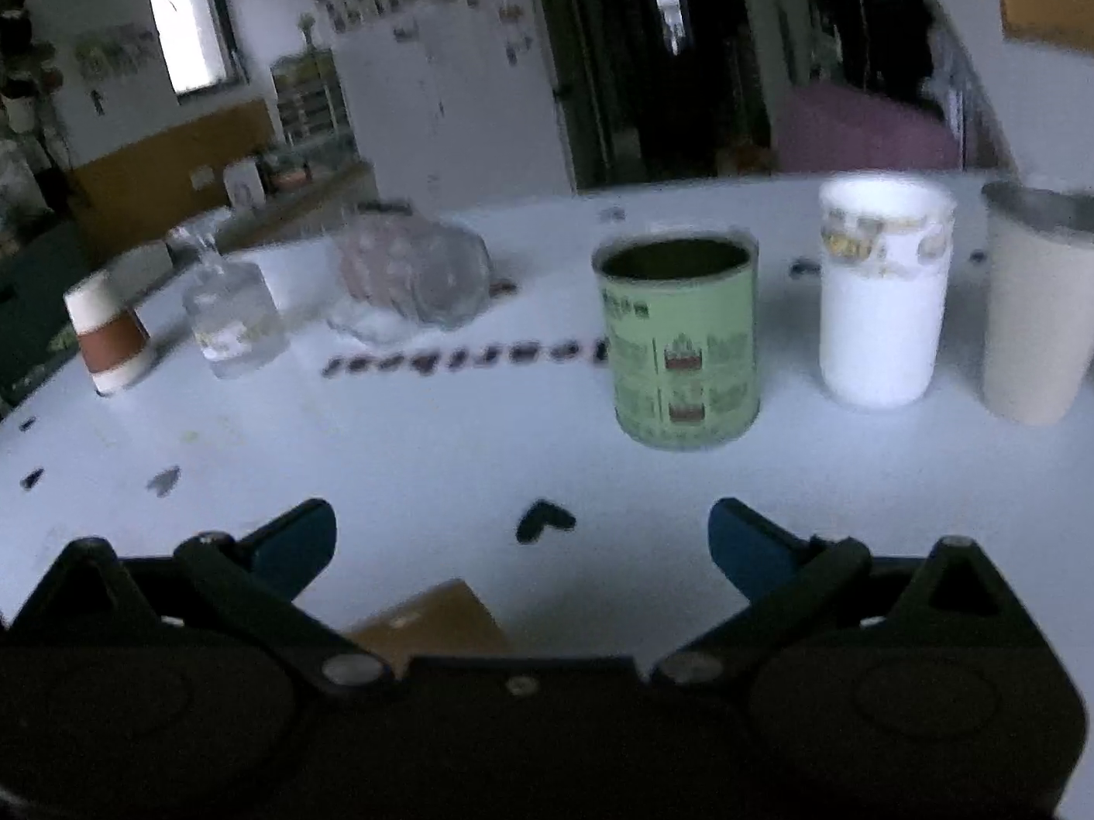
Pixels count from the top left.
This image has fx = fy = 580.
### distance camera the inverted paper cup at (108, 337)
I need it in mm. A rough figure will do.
I'd estimate 422 mm.

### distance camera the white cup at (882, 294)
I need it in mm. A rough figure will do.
I'd estimate 195 mm.

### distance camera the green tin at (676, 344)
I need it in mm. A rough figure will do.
I'd estimate 219 mm.

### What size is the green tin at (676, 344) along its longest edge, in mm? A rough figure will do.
around 100 mm

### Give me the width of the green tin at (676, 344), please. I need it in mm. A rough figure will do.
Approximately 63 mm.

